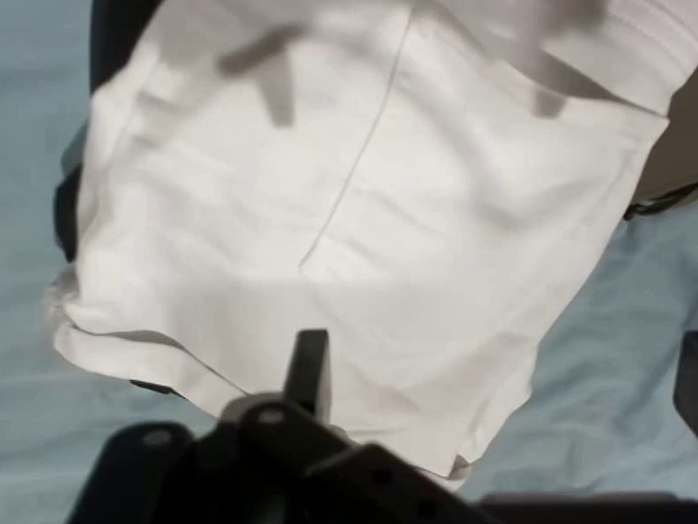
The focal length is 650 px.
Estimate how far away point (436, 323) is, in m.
0.303
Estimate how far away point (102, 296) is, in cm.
28.8
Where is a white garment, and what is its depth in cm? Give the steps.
Pixel: (349, 184)
Opposite edges: (98, 91), (611, 230)
Apparent size = sqrt((611 - 98)**2 + (230 - 91)**2) = 531 px
True size ~ 22.7 cm
Distance = focal length * true size / apparent size = 650 * 22.7 / 531 = 27.8 cm
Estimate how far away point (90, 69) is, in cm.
31.1
